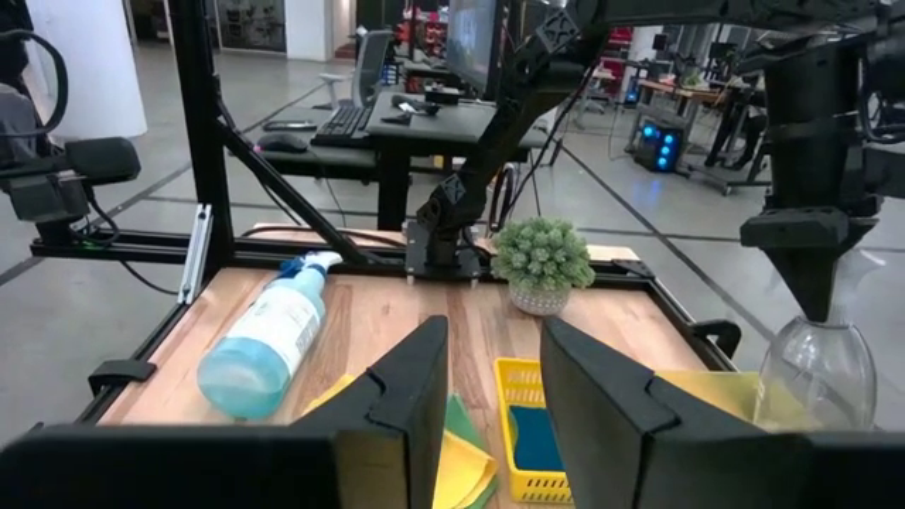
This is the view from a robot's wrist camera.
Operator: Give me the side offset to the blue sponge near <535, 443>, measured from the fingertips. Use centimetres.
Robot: Right: 7.4 centimetres.
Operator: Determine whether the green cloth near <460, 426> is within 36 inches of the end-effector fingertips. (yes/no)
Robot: Yes.
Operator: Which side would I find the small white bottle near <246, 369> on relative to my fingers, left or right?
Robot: Left.
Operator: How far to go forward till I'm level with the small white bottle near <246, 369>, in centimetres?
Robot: 29.0 centimetres.
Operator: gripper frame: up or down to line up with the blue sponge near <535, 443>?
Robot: Down.
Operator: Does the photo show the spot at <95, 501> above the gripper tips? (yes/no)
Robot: No.
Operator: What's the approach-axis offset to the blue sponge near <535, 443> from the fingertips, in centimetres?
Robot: 28.3 centimetres.
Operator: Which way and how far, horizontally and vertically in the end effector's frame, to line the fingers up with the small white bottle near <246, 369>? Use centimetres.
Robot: Left: 21.4 centimetres, then down: 20.8 centimetres.
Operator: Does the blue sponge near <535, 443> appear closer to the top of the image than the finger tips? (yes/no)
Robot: No.
